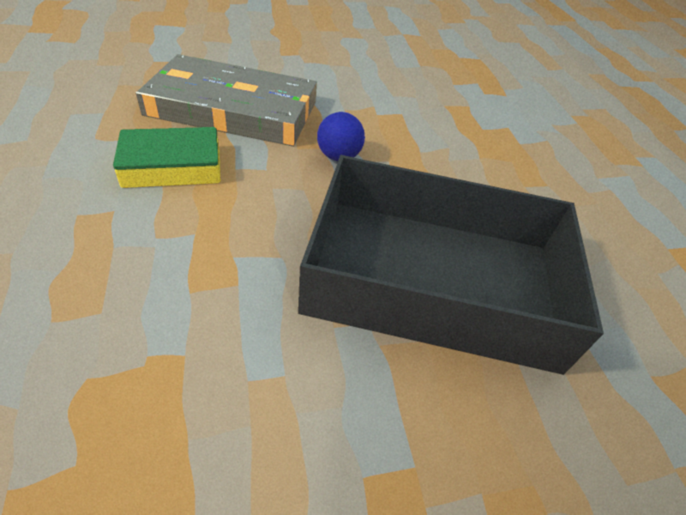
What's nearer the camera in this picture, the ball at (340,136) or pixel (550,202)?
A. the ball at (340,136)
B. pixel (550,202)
B.
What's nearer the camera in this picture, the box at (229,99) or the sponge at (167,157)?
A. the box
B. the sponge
B.
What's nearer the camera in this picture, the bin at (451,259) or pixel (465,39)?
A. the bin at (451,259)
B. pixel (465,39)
A.
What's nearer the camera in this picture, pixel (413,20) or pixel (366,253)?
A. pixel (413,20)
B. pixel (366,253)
B.
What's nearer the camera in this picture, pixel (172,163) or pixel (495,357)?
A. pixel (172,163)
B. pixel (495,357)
B.
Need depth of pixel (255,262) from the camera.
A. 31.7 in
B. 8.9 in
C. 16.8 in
C.
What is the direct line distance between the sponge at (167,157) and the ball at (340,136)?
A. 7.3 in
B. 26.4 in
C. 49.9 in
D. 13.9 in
A.
